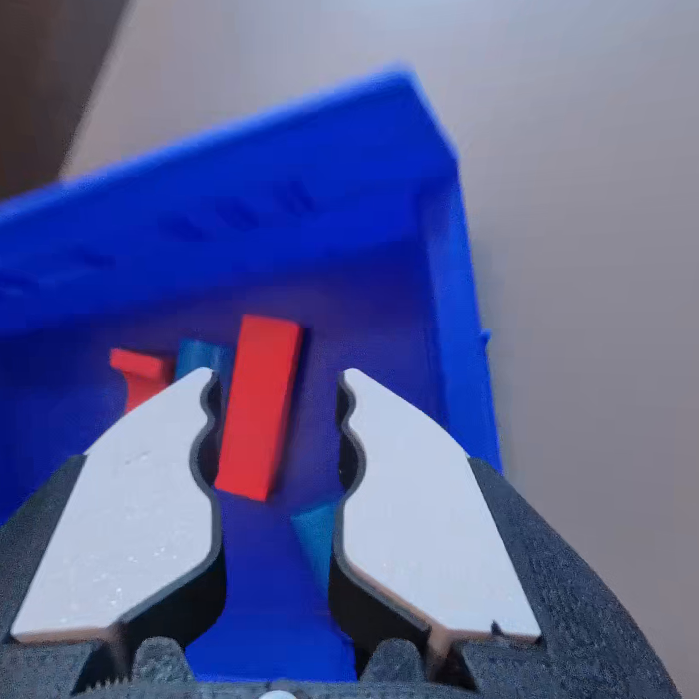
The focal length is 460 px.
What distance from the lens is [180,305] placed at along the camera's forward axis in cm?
24.7

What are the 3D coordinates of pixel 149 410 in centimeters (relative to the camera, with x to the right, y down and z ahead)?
(-4.7, 1.5, 10.0)

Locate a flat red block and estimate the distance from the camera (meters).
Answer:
(257, 410), 0.222 meters

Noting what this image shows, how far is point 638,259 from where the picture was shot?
215 millimetres

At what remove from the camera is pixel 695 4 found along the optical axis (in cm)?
21.8

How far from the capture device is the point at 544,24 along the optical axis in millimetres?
227

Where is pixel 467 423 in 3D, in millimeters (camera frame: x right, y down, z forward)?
(41, 29, 174)

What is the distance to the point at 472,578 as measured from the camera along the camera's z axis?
2.74 inches

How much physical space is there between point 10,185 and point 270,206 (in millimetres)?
212

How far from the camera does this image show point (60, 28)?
0.888ft

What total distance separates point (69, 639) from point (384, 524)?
0.165 feet

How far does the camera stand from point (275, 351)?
8.74 inches

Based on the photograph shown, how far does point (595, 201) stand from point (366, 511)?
0.191m

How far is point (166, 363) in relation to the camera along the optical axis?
228 millimetres
